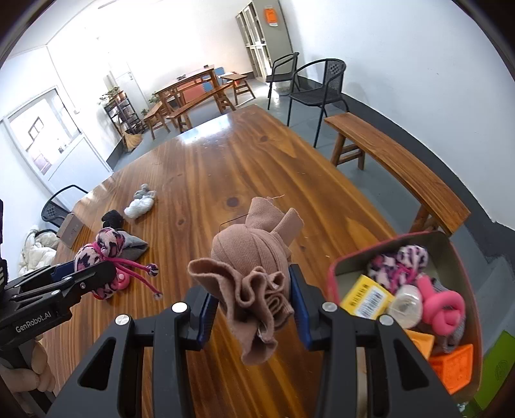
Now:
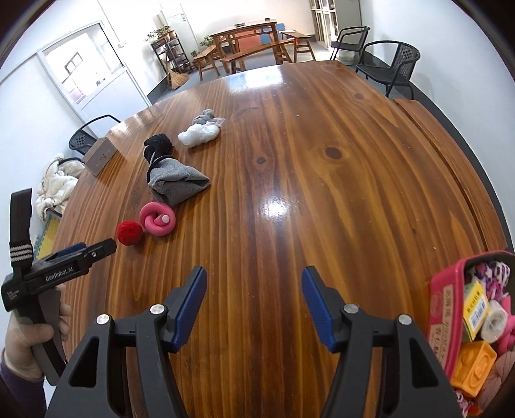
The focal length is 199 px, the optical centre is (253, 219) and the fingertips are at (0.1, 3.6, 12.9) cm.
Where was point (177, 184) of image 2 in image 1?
[125, 250]
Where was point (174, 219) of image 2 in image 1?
[128, 276]
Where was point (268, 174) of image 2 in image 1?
[186, 232]
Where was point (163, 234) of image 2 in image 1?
[122, 288]
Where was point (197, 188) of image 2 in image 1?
[140, 251]
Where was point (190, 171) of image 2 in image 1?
[132, 240]
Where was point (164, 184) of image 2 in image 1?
[117, 252]
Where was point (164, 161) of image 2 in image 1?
[117, 233]
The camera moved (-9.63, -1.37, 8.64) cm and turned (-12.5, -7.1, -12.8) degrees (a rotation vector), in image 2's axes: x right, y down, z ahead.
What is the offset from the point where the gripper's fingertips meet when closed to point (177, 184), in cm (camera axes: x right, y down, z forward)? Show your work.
In image 1: (125, 250)
Lens distortion: too large to triangulate
Estimated depth ≈ 25.9 cm
Right of the camera ≈ -10.6 cm
Down from the camera ≈ -4.8 cm
Offset = (right, down, depth) - fingertips = (-10.6, -4.8, 25.9) - (0.1, 3.6, 12.9) = (-10.7, -8.4, 13.0) cm
Between the fingers? no
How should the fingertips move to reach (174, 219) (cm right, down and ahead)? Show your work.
In image 1: (128, 276)
Lens distortion: too large to triangulate
Estimated depth ≈ 25.9 cm
Right of the camera ≈ -10.9 cm
Down from the camera ≈ 0.0 cm
Offset = (right, down, depth) - fingertips = (-10.9, 0.0, 25.9) - (0.1, 3.6, 12.9) = (-11.0, -3.6, 13.0) cm
Between the fingers? no
